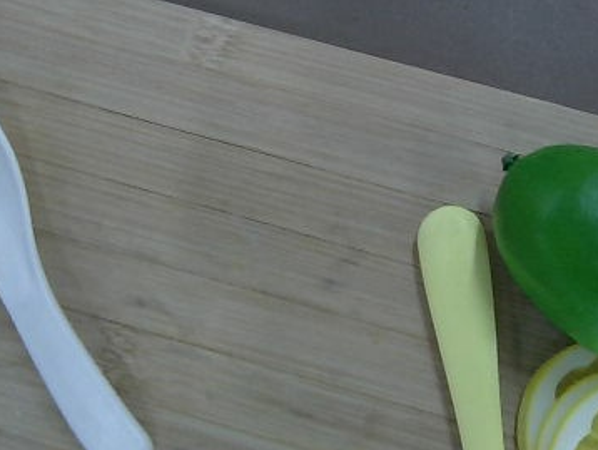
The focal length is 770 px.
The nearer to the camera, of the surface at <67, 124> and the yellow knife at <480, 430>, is the yellow knife at <480, 430>.
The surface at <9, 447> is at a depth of 27.2 cm.
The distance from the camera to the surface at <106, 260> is 27.0 cm.
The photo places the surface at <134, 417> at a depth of 26.5 cm.
